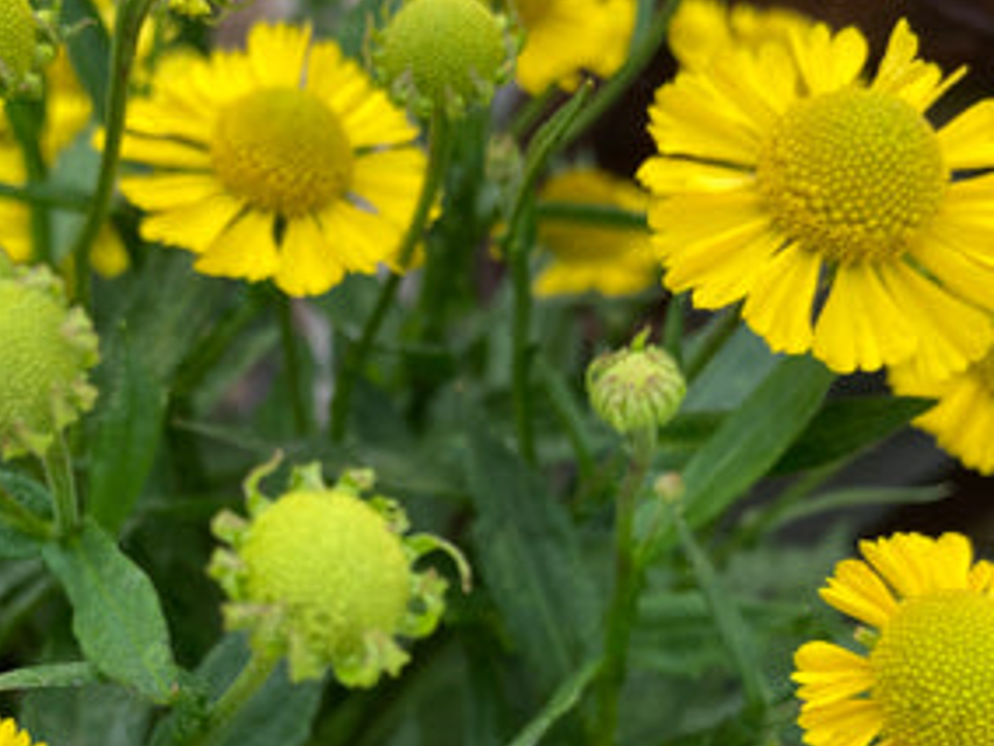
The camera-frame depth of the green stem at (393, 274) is 292 millimeters.
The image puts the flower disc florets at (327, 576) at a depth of 224 millimeters.
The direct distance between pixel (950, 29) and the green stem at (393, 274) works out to 140 millimeters.
